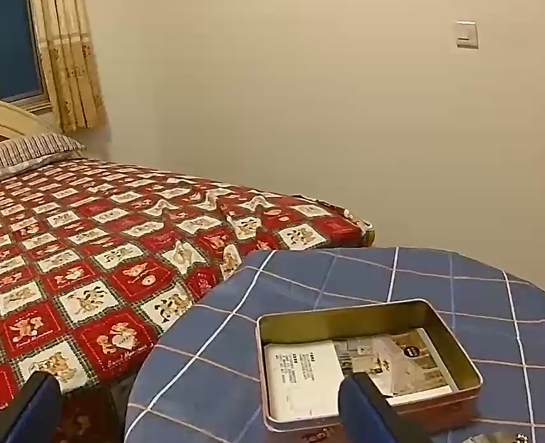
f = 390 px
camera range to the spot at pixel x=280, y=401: 1.1 feet
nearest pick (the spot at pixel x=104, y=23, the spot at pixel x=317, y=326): the spot at pixel x=317, y=326
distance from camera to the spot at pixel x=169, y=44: 7.6 feet
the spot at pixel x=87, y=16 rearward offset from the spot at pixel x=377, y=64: 1.8 feet
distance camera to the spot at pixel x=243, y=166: 7.4 feet
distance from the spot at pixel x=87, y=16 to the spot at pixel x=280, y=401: 8.4 feet
